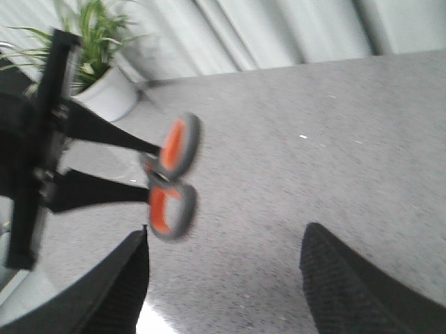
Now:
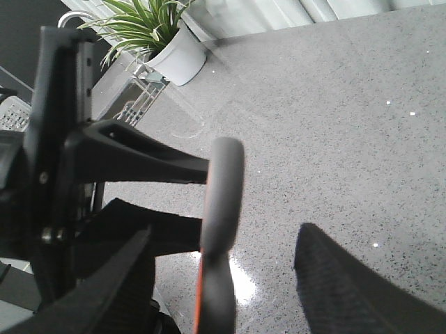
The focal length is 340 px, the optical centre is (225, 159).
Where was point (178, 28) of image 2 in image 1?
[109, 66]
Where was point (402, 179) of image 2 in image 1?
[317, 198]
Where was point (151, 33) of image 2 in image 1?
[81, 67]
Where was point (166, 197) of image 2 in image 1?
[92, 231]
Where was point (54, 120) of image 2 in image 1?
moved
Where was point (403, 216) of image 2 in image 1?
hidden
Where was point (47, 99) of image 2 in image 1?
moved
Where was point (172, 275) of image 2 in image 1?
hidden
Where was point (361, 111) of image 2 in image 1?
[282, 144]
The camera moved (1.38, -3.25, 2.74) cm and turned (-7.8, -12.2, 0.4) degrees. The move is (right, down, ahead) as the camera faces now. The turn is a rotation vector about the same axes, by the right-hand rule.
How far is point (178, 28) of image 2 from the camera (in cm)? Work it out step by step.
Same point in image 1: (109, 66)
Lens distortion: small
Corrected for the turn = (109, 66) rotated by (7.8, 12.2, -0.4) degrees = (181, 20)
Parallax in y = 20 - 28 = -8 px, too small to triangulate
Depth ≈ 109.2 cm
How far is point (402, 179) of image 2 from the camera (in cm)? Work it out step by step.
Same point in image 1: (317, 198)
Lens distortion: small
Corrected for the turn = (317, 198) rotated by (7.8, 12.2, -0.4) degrees = (400, 152)
Parallax in y = 152 - 179 = -27 px
Pixels from centre = 152 - 159 = -7 px
Depth = (focal length * move down - pixels from centre * move ahead) / parallax = (340 * (-3.25) - (-7) * 2.74) / (-27) = (-1105 - (-19.18)) / (-27) = -1085.82 / (-27) = 40.2 cm
